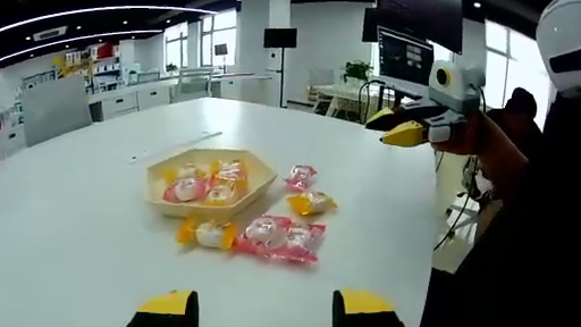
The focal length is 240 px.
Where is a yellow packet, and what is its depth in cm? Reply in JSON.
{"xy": [306, 204], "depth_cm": 32.0}
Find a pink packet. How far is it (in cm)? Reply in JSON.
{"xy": [299, 179], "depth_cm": 39.0}
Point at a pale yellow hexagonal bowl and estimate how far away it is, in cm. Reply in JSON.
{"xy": [224, 214], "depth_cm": 28.9}
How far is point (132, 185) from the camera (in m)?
0.387
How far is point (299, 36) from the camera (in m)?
4.630
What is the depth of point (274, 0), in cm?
362.6
